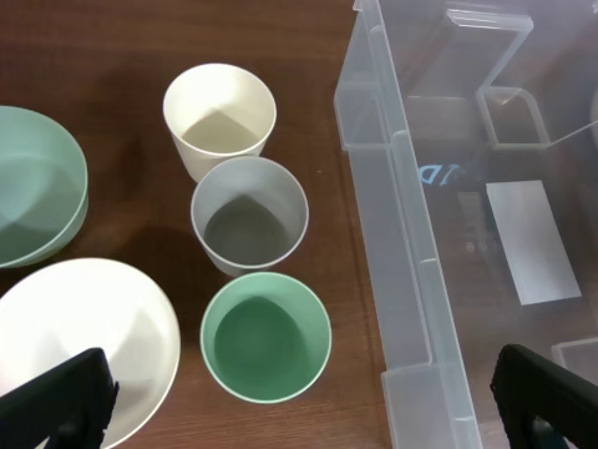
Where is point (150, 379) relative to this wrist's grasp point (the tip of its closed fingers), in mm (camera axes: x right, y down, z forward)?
(-107, 76, 192)

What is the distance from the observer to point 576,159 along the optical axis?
42.5cm

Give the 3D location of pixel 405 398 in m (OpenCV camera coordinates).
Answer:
(0.076, 0.124, 0.286)

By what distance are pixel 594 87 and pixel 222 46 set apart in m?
0.372

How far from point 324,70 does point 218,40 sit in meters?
0.112

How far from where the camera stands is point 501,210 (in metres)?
0.405

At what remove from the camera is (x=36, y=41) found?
37.0 centimetres

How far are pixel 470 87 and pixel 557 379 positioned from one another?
424mm

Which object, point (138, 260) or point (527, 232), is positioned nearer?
point (138, 260)

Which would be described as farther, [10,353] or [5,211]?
[5,211]

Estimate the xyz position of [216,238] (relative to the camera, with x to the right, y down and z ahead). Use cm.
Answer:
(-6.8, 1.2, 33.6)

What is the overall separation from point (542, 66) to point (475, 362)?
0.313 metres

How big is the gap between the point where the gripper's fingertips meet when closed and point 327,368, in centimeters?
24.3

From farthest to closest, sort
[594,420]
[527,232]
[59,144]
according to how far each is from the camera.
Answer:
1. [527,232]
2. [59,144]
3. [594,420]

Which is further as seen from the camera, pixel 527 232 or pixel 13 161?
pixel 527 232

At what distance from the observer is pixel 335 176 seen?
38.4 centimetres

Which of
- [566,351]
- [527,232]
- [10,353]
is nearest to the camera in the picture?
[10,353]

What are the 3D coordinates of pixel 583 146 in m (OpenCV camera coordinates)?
(0.295, -0.081, 0.408)

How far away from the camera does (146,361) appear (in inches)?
11.61

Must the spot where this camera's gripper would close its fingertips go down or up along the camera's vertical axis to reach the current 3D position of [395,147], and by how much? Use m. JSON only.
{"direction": "up", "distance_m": 0.082}

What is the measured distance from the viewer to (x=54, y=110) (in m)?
0.351

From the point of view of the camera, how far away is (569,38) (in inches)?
15.21

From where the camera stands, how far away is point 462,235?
38.7 centimetres

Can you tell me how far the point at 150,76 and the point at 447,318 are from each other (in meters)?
0.333

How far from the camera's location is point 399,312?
0.275 metres

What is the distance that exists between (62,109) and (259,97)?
0.592ft

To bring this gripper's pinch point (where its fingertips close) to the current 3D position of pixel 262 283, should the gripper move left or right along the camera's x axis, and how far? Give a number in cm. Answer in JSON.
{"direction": "left", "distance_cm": 2.6}
